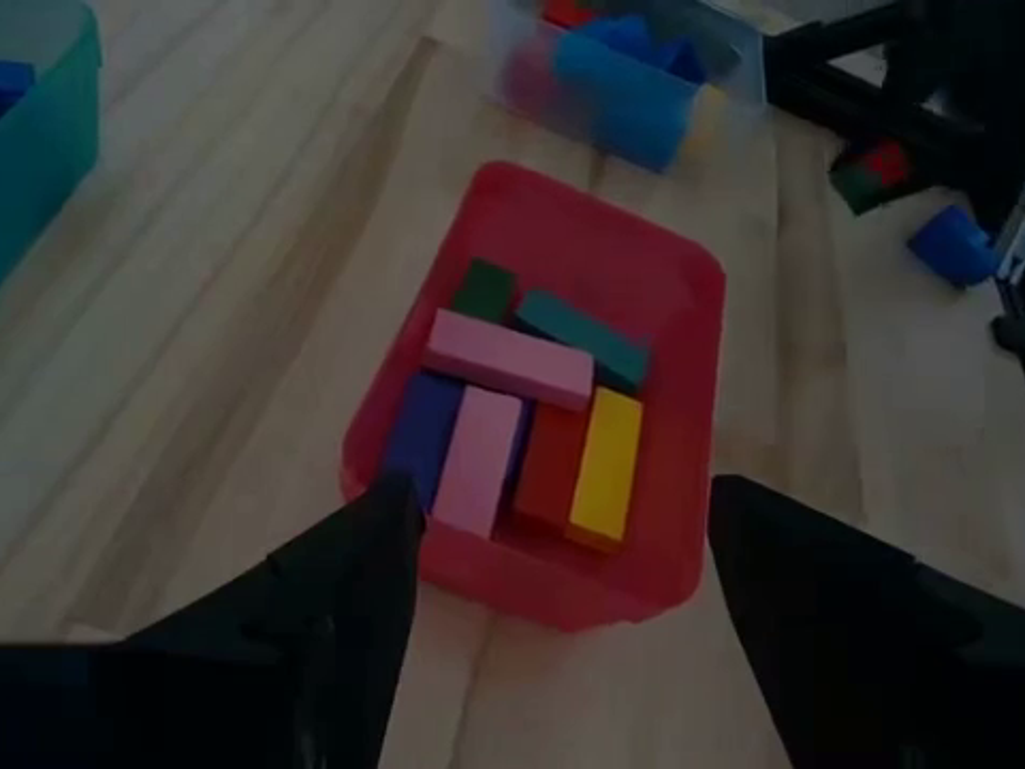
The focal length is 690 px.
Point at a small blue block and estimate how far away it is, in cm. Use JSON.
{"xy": [949, 244], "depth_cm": 50.2}
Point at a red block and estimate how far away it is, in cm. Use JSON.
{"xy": [545, 483], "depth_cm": 29.2}
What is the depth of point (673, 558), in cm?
24.8
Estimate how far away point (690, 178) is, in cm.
48.2
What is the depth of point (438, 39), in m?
0.482
